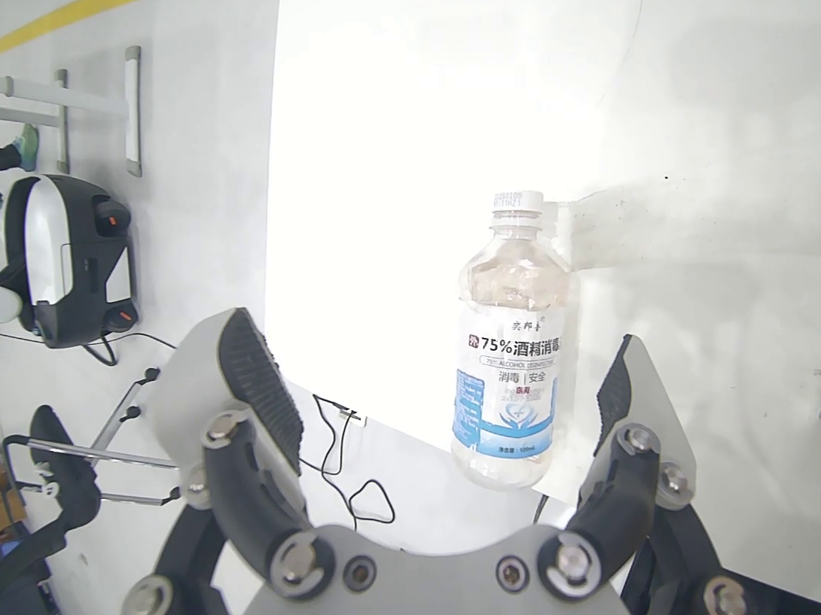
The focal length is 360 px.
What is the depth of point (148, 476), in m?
1.809
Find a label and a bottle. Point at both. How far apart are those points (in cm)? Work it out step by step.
Label: at (509, 351), depth ≈ 20.2 cm
Bottle: at (512, 290), depth ≈ 19.7 cm
Difference across the image ≈ 3.3 cm
Depth difference = 20.2 - 19.7 = 0.5 cm
Total distance = √(difference across the image² + depth difference²) = √(3.3² + 0.5²) = 3.3 cm
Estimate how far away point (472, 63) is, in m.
0.236
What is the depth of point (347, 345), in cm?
32.8
